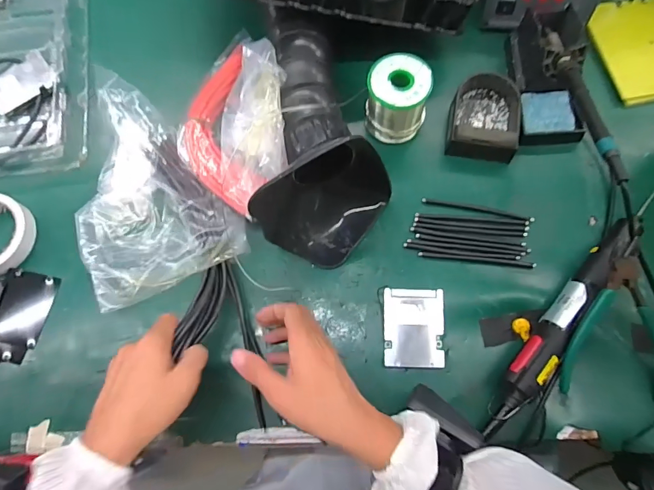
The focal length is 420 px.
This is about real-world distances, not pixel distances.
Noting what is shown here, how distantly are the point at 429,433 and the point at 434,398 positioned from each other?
62mm

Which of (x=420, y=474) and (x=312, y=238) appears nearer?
(x=420, y=474)

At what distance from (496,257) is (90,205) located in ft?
1.481

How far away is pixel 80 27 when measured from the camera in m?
0.578

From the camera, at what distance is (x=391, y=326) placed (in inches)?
17.25

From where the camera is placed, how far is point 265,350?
1.461 feet

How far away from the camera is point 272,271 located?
467mm

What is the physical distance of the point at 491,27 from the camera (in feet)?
1.820

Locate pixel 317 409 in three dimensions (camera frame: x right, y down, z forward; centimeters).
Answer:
(-0.7, 13.0, 33.1)

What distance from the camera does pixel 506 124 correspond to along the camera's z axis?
50.9cm

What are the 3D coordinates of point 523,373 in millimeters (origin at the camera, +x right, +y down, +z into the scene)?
(183, 120, 388)

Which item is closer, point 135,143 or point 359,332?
point 359,332

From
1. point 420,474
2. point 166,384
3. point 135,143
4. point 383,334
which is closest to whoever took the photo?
point 420,474

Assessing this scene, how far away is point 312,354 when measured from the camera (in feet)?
1.153

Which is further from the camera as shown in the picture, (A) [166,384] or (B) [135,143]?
(B) [135,143]

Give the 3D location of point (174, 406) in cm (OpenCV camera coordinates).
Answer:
(-12.5, 13.3, 34.4)

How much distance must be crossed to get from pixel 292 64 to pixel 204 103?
0.415ft

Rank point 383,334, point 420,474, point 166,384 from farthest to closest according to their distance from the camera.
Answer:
point 383,334 → point 166,384 → point 420,474

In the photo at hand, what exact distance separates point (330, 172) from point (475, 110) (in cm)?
20.1

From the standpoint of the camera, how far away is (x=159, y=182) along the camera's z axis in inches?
19.38

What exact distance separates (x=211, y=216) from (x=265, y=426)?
0.228 meters

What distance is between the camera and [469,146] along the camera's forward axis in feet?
1.607

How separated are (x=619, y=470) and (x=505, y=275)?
2.758 ft
